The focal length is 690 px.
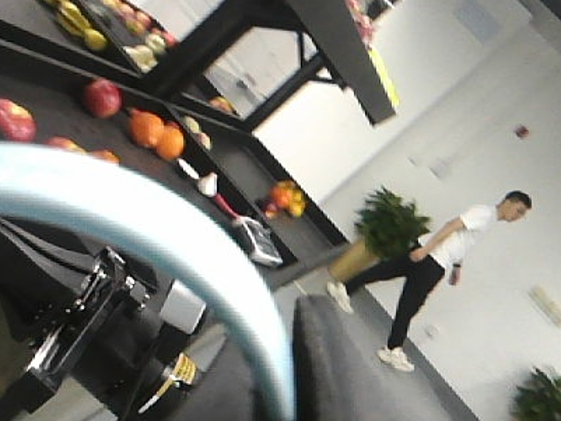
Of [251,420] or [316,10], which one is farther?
[316,10]

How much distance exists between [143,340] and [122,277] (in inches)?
1.71

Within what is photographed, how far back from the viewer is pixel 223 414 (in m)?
0.08

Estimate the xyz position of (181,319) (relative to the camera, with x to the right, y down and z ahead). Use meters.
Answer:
(-0.062, 0.068, 0.437)

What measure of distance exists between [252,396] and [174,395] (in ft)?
1.22

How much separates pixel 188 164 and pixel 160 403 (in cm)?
186.9

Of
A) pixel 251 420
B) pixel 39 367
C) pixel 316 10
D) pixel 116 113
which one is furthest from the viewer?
pixel 116 113

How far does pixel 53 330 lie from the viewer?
0.42 m

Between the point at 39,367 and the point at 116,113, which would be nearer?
the point at 39,367

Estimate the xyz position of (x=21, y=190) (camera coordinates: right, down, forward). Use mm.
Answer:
(-29, -2, 78)

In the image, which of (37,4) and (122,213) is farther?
(37,4)

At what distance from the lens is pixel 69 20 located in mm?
2267

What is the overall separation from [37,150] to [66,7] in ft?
7.80

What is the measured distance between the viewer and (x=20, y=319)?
0.44m

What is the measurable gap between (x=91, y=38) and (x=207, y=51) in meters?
0.41

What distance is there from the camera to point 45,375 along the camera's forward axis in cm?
39.2

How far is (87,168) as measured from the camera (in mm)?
86

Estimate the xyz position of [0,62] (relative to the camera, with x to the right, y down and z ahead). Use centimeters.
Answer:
(-60.0, -31.9, 148.5)

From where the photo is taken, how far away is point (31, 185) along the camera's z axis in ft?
0.26

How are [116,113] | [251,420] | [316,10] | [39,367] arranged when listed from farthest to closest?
[116,113], [316,10], [39,367], [251,420]

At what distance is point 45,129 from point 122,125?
52.1 cm

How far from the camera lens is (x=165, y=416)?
44.0cm

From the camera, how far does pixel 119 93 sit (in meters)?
2.03
